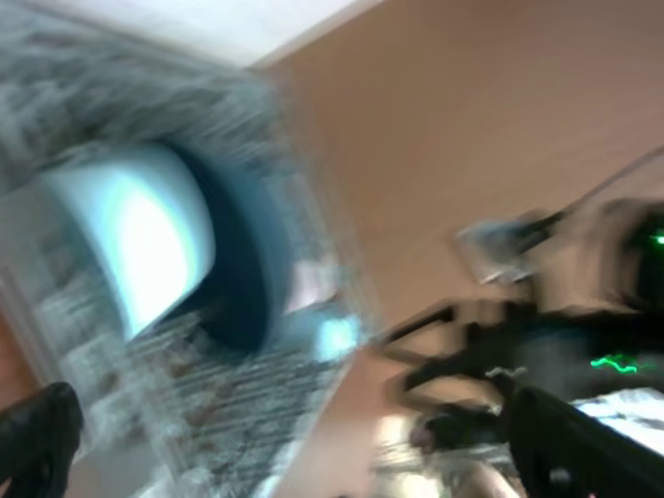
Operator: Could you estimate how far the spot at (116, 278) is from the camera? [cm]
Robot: 29.0 cm
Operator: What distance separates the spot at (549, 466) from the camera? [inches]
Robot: 3.4 in
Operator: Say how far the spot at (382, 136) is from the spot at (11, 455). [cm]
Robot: 87.3 cm
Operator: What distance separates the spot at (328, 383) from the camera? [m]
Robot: 0.650 m
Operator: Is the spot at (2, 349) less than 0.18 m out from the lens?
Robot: no
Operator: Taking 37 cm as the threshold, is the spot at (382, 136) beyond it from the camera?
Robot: yes
